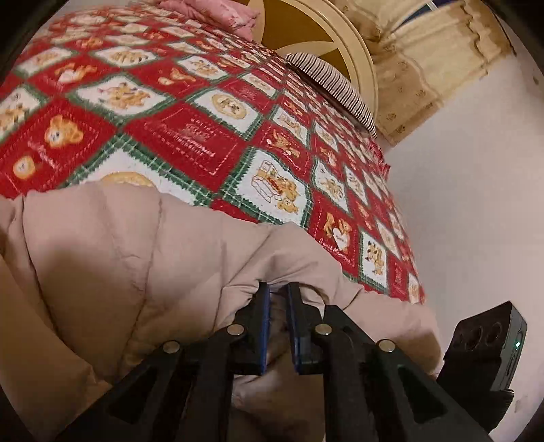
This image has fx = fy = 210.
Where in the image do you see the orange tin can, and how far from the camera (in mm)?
Not in view
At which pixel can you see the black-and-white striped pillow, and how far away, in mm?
[333, 85], 786 mm
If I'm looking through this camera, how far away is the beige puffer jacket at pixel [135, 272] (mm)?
81 mm
